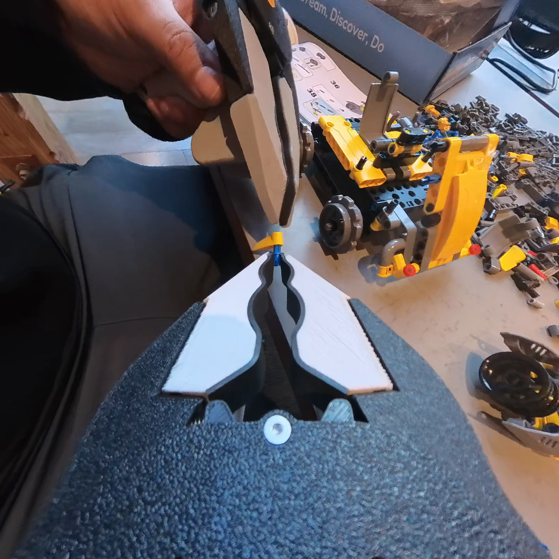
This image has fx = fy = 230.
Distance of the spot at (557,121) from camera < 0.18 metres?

no

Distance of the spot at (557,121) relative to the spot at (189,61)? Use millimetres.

585 millimetres

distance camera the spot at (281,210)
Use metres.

0.149 metres

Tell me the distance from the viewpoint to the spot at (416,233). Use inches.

6.0 inches

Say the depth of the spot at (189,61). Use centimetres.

12.7 centimetres

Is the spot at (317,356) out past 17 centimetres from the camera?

no

